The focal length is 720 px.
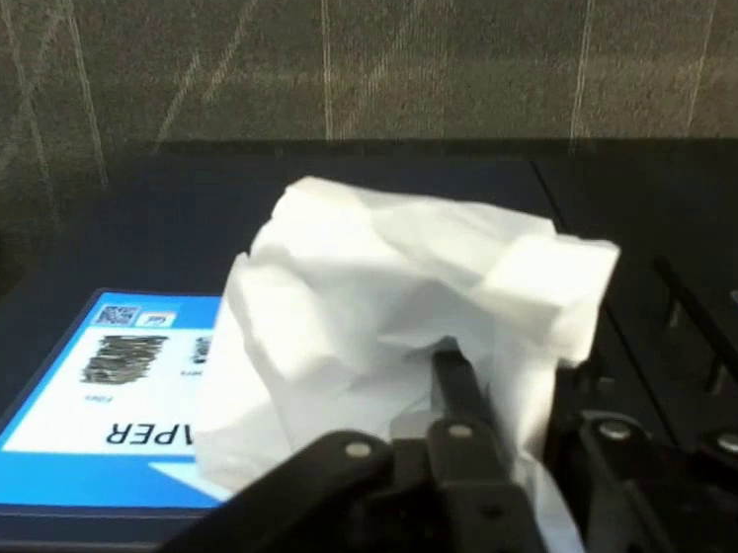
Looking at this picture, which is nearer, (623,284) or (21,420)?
(21,420)

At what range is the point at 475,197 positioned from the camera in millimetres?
732

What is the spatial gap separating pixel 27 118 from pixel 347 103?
400 millimetres

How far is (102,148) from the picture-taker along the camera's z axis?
92.2 cm

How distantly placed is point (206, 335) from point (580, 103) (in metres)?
0.579

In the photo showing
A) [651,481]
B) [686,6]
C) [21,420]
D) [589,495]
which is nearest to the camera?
[651,481]

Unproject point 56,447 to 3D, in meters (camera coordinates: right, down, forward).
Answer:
(-0.171, 0.094, 0.390)

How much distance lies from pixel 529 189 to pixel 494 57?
191 millimetres

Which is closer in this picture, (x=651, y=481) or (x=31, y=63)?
(x=651, y=481)

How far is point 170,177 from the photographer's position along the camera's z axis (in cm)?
80.2

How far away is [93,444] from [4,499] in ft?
0.167

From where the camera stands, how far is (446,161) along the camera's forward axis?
0.844 meters

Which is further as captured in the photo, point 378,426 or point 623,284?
point 623,284

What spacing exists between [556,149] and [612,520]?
83.3cm

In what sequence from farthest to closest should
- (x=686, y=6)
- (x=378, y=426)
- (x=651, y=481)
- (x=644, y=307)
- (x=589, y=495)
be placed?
(x=686, y=6) → (x=644, y=307) → (x=378, y=426) → (x=589, y=495) → (x=651, y=481)

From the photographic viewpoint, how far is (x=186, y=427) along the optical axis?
40.4 cm

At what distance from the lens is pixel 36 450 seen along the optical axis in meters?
0.389

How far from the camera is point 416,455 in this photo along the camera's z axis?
0.122 metres

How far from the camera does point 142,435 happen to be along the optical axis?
1.306ft

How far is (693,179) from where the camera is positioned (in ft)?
2.578

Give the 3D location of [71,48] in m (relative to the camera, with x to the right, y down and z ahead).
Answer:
(-0.351, -0.269, 0.859)

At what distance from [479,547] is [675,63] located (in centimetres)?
87.5

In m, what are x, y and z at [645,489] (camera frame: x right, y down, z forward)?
(0.040, 0.031, 0.106)
